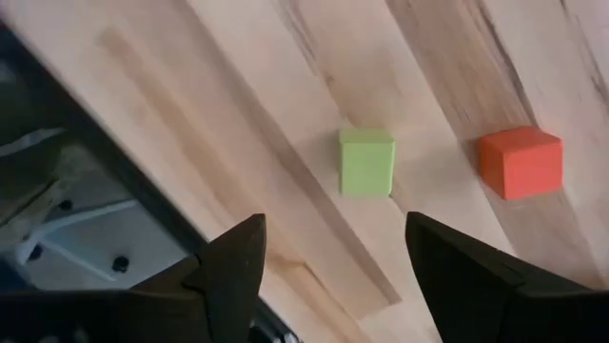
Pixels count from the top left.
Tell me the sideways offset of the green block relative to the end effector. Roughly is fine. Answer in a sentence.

Centering the tool tip on the green block calls for a sideways translation of 0.02 m to the right.

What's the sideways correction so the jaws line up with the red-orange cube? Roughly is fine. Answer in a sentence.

The lateral shift required before the jaws line up with the red-orange cube is 0.10 m to the right.

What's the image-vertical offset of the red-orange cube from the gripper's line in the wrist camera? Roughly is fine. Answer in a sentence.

In the tool frame, the up-or-down offset from the tool line to the red-orange cube is 0.01 m up.

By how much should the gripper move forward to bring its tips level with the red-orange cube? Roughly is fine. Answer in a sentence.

For the fingertips to be even with the red-orange cube, the arm must advance 0.06 m.

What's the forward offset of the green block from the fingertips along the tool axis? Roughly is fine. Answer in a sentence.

The green block lies ahead of the gripper tips, along the gripper axis, by 0.06 m.

